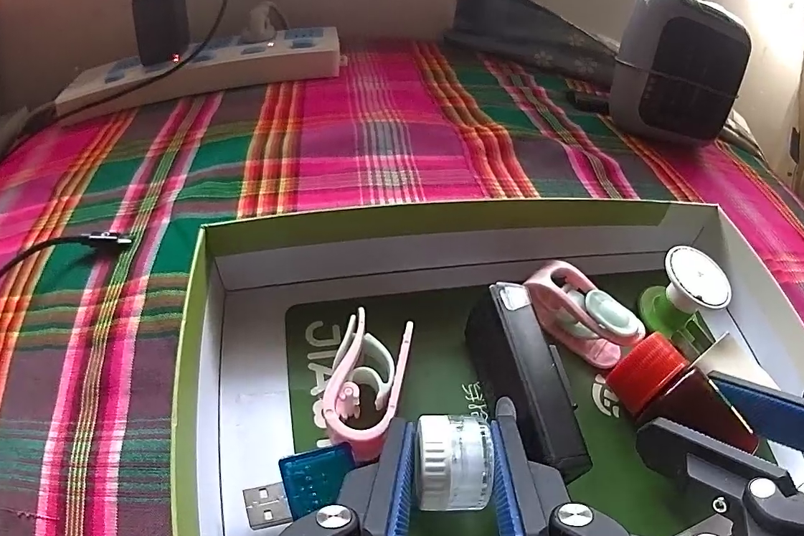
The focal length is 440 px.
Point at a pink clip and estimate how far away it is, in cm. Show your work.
Location: (370, 382)
Opposite edges: (331, 376), (399, 396)
Size in the image = √((399 − 331)² + (396 − 376)²) = 71 px
Actual size ≈ 2.1 cm
Distance = focal length × actual size / size in the image = 440 × 2.1 / 71 = 13.0 cm
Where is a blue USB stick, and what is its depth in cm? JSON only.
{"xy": [298, 483], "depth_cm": 10.8}
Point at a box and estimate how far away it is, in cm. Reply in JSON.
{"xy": [420, 232], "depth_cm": 16.6}
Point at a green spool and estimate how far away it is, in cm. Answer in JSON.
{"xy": [689, 293], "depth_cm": 15.6}
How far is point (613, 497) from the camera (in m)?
0.13
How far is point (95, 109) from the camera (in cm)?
24.5
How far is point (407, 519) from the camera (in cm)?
9.1
